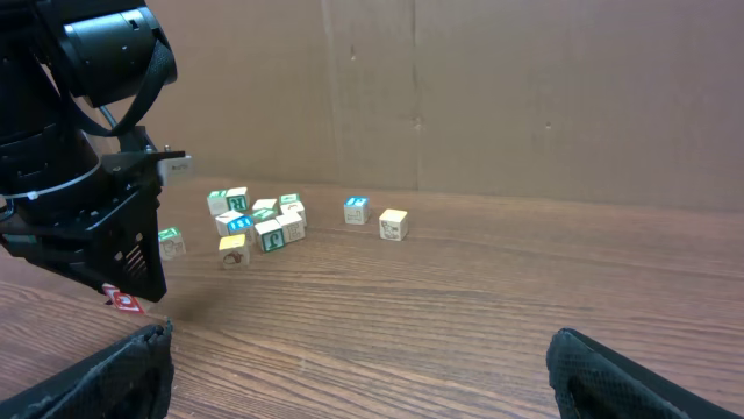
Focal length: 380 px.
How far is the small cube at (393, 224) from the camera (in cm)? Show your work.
Actual size ≈ 4.0 cm
Opposite edges: (393, 210), (393, 240)
Size in pixels = 240 - 210 = 30 px
Depth = focal length · actual size / size in pixels = 380 · 4.0 / 30 = 50.7 cm
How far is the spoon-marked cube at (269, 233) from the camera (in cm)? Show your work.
Actual size ≈ 3.9 cm
Opposite edges: (266, 221), (274, 249)
Size in pixels = √((274 - 266)² + (249 - 221)²) = 29 px
Depth = focal length · actual size / size in pixels = 380 · 3.9 / 29 = 51.1 cm
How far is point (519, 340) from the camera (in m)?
0.332
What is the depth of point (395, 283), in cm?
42.0
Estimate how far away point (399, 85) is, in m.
0.589
